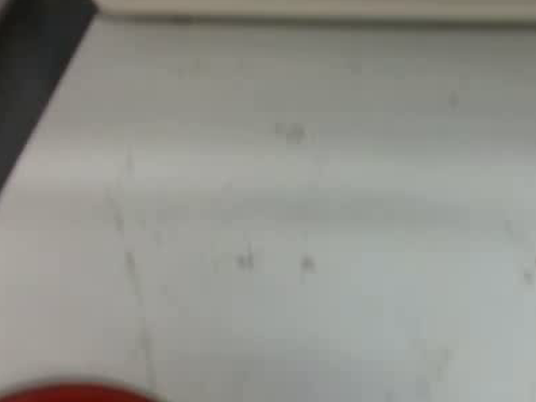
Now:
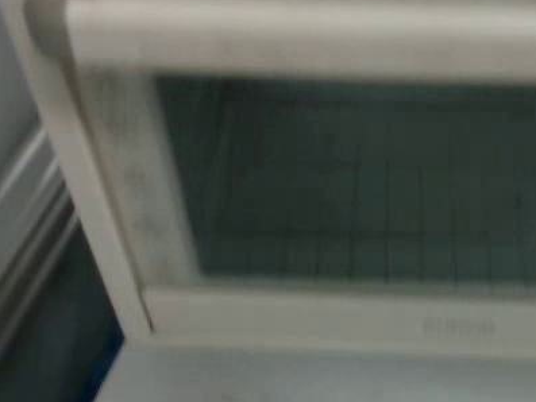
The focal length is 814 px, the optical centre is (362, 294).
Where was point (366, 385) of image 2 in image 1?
[334, 58]
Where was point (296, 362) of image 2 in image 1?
[261, 38]
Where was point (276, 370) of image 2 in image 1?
[240, 46]
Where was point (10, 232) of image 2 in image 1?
out of view
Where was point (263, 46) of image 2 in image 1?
out of view
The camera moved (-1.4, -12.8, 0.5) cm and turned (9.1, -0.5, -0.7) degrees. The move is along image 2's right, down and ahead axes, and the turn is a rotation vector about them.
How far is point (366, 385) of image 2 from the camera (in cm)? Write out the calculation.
In image 1: (334, 58)
Lens distortion: small
Corrected for the turn = (334, 58) rotated by (-9.1, 0.5, 0.7) degrees = (344, 193)
Shift in y = 193 - 385 = -192 px
Pixels from centre = 193 - 294 = -101 px
Depth = (focal length * move down - pixels from centre * move ahead) / shift = (814 * (-12.8) - (-101) * 0.5) / (-192) = (-10419.2 - (-50.5)) / (-192) = -10368.7 / (-192) = 54.0 cm
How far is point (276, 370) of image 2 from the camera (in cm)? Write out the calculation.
In image 1: (240, 46)
Lens distortion: small
Corrected for the turn = (240, 46) rotated by (-9.1, 0.5, 0.7) degrees = (254, 181)
Shift in y = 181 - 370 = -189 px
Pixels from centre = 181 - 294 = -113 px
Depth = (focal length * move down - pixels from centre * move ahead) / shift = (814 * (-12.8) - (-113) * 0.5) / (-189) = (-10419.2 - (-56.5)) / (-189) = -10362.7 / (-189) = 54.8 cm
